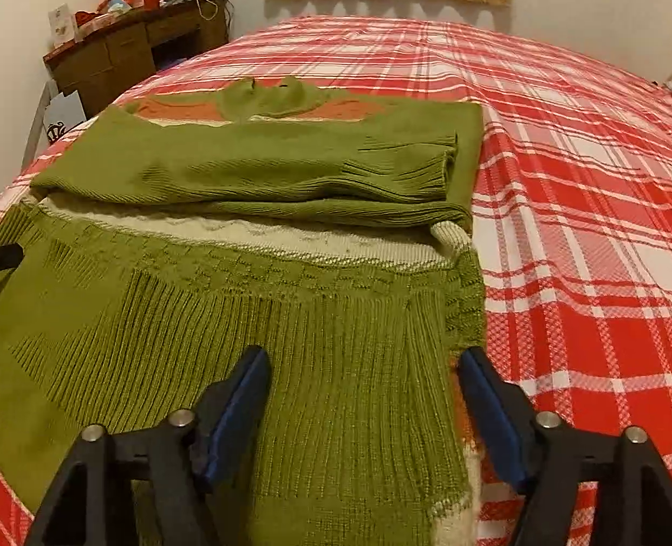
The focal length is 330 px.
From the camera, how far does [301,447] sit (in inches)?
3.77

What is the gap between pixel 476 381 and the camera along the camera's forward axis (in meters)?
0.089

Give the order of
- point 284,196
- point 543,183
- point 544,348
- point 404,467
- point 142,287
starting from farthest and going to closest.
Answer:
point 543,183 → point 284,196 → point 142,287 → point 544,348 → point 404,467

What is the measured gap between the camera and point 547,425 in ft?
0.208

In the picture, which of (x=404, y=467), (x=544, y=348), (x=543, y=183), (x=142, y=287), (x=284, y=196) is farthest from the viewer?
(x=543, y=183)

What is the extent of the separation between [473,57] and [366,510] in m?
0.622

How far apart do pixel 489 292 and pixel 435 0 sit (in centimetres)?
211.8

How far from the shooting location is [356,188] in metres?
0.162

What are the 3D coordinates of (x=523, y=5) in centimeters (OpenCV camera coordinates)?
(106.3, -157.2, 122.9)

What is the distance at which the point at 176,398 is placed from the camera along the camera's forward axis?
110mm

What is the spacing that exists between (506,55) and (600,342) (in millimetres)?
657

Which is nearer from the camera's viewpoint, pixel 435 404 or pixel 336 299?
pixel 435 404

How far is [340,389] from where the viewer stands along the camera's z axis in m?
0.108

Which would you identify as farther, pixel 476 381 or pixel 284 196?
pixel 284 196

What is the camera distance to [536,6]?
3.932ft

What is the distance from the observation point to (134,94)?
41.4 centimetres

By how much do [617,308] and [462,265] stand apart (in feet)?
0.307

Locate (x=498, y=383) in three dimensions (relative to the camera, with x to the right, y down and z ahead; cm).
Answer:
(4.6, 3.2, 8.3)

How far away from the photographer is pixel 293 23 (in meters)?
0.880

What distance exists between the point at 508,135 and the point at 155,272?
26.8 cm

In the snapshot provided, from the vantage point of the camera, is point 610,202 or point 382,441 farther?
point 610,202

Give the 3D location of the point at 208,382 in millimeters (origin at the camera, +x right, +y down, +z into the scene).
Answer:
(-48, 41, 113)

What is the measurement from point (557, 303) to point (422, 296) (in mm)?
63
